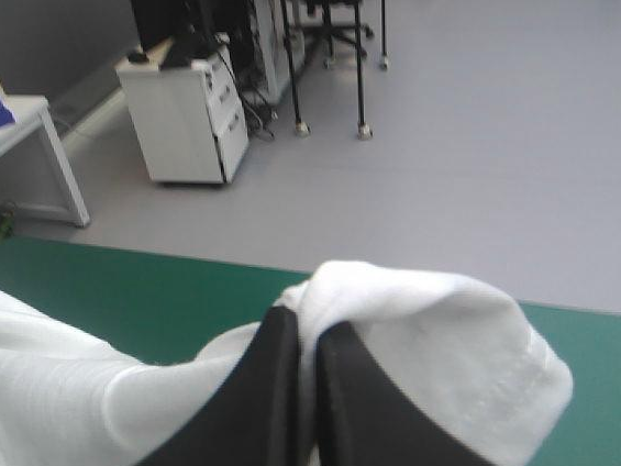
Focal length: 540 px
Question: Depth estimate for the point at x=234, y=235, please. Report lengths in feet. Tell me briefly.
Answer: 7.0 feet or so.

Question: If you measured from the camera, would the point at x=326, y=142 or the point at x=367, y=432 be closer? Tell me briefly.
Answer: Pretty sure it's the point at x=367, y=432.

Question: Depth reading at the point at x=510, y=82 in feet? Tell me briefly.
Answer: The camera is 9.6 feet from the point at x=510, y=82.

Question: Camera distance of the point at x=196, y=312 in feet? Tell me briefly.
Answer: Somewhere near 2.8 feet.

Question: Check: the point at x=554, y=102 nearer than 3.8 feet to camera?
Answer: no

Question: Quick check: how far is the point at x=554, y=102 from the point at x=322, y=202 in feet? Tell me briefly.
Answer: About 4.5 feet.

